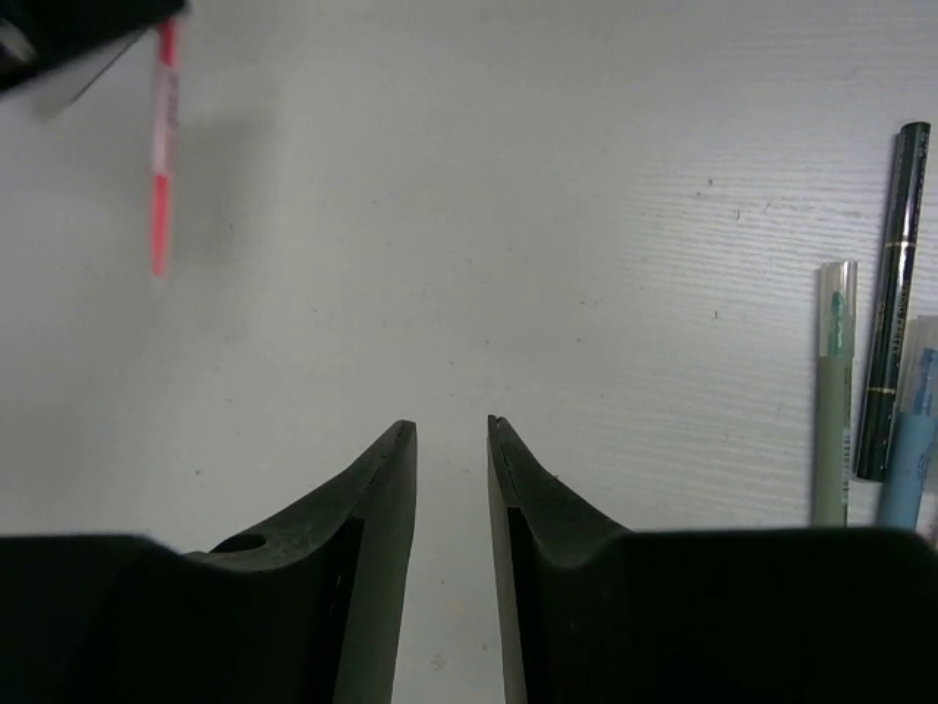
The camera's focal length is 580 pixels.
Query: To blur out the grey-green pen at (839,277) for privacy, which half of the image should I blur, right or left?
Result: Right
Query: If you slide a card upward over the picture from the bottom, which of the grey-green pen at (839,277) or the light blue pen at (916,421) disappears later?
Result: The grey-green pen
Query: Reading the picture as a north-up map, is the light blue pen at (916,421) further north than the grey-green pen at (839,277)?
Result: No
Query: From the middle of the image, which direction, left or right, should a sideways sweep go so that it reaches the border having never met the black pen at (897,263)?
Result: Left
